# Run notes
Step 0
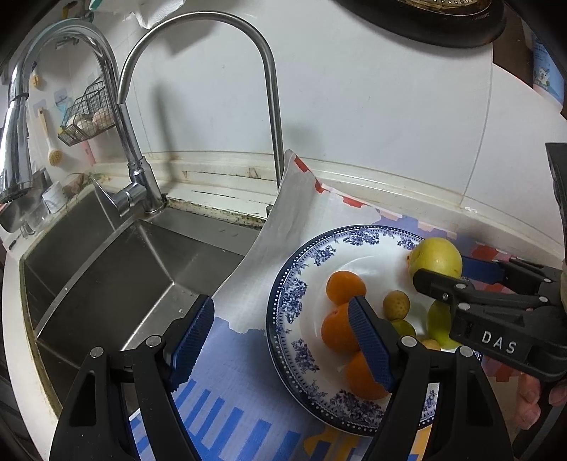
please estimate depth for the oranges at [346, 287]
approximately 6.7 inches
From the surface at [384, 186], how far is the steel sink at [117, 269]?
approximately 18.1 inches
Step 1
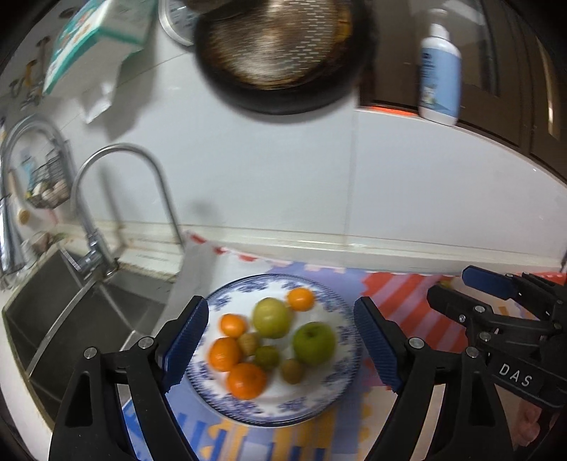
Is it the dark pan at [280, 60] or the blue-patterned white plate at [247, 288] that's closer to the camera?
the dark pan
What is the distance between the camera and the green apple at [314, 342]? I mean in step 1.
approximately 7.9 inches
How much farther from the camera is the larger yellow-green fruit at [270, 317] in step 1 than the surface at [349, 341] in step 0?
4.1 inches
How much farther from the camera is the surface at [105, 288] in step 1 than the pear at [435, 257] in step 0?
8.4 inches
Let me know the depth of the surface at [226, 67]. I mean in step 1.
approximately 7.2 inches
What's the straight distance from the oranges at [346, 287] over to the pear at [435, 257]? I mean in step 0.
approximately 3.1 inches
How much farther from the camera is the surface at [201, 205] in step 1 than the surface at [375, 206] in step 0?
3.7 inches
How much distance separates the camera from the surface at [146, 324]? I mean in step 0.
approximately 15.2 inches
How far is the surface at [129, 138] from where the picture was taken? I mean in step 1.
approximately 11.5 inches
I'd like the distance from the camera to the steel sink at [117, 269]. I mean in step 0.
approximately 12.6 inches
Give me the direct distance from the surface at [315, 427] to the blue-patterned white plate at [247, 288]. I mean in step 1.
approximately 8.3 inches
